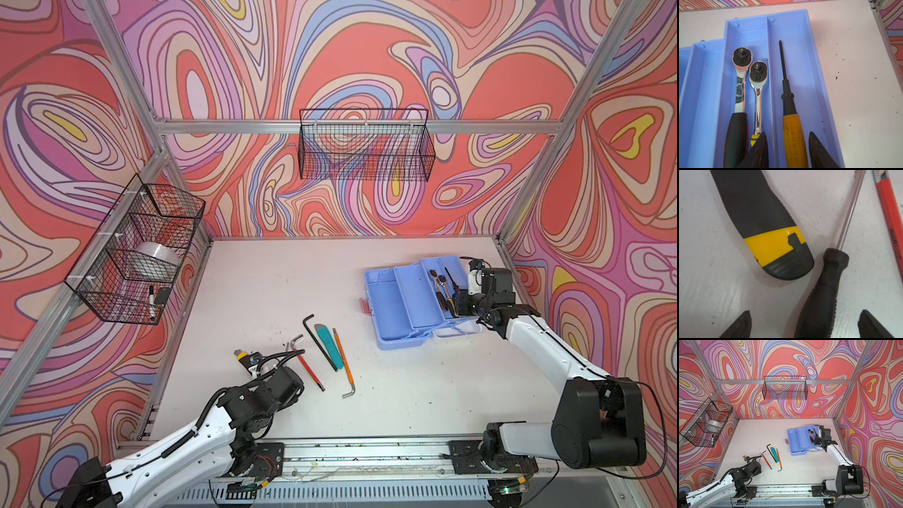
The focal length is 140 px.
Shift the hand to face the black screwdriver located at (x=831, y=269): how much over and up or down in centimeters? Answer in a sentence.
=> That's 2.2cm right and 2.2cm up.
